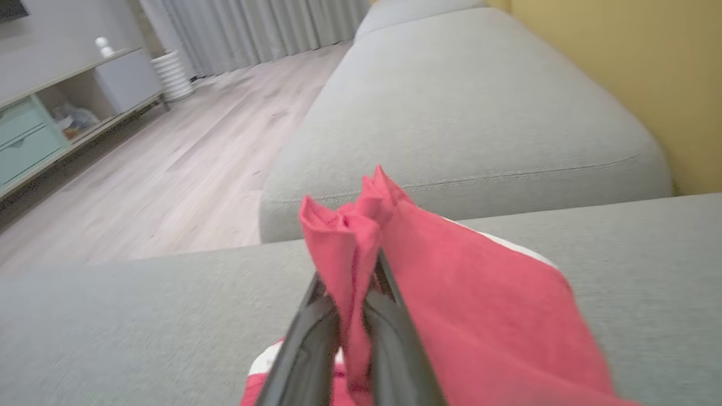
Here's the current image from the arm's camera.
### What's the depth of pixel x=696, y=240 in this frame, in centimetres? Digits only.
23.6

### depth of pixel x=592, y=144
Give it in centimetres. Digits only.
41.1

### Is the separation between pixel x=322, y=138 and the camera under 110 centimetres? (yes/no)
yes

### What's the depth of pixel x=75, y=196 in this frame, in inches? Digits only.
66.3

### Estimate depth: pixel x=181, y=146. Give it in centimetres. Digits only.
188.9

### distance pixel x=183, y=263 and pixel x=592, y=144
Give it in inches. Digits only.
19.2

